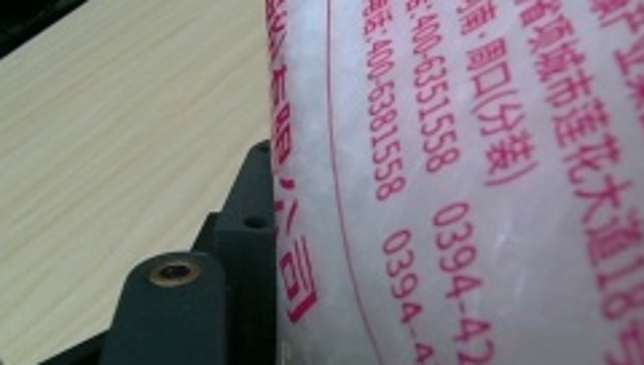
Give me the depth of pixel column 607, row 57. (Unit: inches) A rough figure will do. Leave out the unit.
2

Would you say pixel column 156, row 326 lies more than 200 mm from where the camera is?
no

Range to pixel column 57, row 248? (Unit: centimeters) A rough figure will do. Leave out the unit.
28

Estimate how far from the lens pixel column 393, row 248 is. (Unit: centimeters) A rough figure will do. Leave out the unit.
6

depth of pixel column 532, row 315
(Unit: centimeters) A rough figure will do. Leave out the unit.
5

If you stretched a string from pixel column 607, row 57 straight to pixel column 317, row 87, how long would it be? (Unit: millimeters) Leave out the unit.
36

